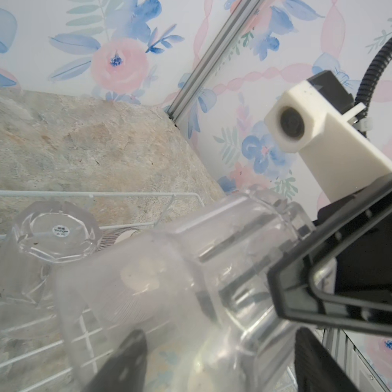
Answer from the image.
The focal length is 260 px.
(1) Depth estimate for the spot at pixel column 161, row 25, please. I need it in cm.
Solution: 55.5 centimeters, roughly.
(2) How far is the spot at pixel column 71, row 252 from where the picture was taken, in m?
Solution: It's about 0.223 meters away.
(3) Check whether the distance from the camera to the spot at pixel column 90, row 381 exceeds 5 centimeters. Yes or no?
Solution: yes
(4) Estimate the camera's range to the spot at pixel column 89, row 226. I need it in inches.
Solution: About 9.9 inches.
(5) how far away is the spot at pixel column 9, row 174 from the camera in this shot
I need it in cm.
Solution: I'd say 35.9 centimeters.
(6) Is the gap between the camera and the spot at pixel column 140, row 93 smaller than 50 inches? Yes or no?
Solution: yes
